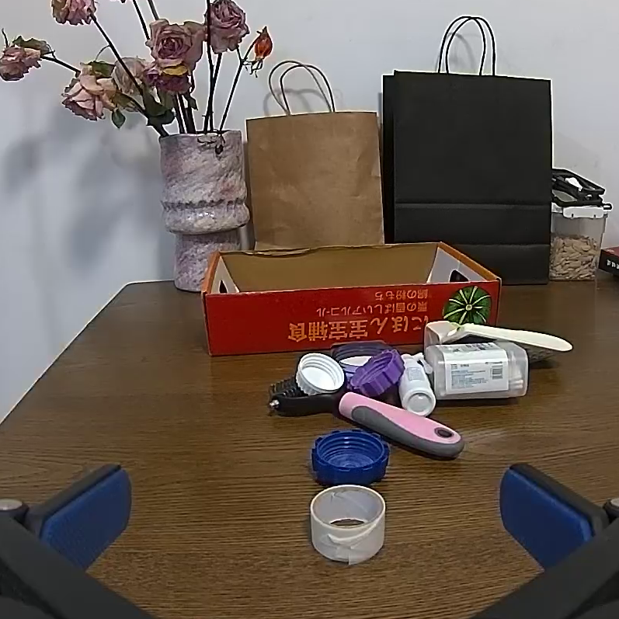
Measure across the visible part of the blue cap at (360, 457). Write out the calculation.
Real span: about 5.4 cm
Edge pixels: (310, 457), (389, 457)
Span in the image = 389 - 310 = 79 px
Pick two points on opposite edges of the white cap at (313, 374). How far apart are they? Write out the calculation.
Real span: about 4.3 cm
Edge pixels: (295, 374), (344, 374)
Span in the image = 344 - 295 = 49 px
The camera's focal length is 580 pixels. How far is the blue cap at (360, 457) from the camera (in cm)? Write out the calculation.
Distance = focal length * real span / span in the image = 580 * 5.4 / 79 = 39.6 cm
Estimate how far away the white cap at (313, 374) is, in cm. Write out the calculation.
Distance = focal length * real span / span in the image = 580 * 4.3 / 49 = 50.9 cm
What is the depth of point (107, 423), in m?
0.479
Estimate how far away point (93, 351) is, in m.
0.643
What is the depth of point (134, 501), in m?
0.371
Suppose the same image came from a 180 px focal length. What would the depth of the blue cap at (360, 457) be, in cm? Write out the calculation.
Distance = focal length * real span / span in the image = 180 * 5.4 / 79 = 12.3 cm
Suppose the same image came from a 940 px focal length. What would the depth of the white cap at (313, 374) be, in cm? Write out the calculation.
Distance = focal length * real span / span in the image = 940 * 4.3 / 49 = 82.5 cm
